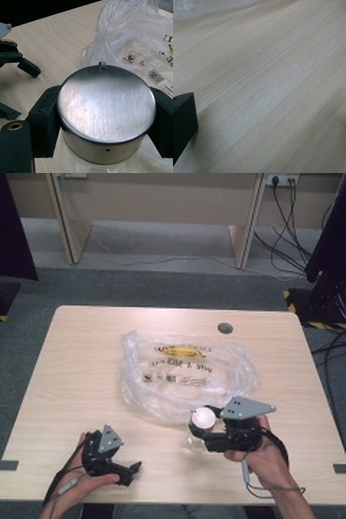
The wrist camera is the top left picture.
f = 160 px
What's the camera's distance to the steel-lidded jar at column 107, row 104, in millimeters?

74 millimeters.

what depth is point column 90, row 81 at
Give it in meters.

0.084 meters.

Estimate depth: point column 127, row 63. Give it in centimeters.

31.5 centimeters.

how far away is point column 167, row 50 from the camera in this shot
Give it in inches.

13.1 inches.

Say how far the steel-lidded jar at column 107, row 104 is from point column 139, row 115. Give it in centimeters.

1.5 centimeters.

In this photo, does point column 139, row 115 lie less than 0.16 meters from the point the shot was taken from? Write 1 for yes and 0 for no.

1

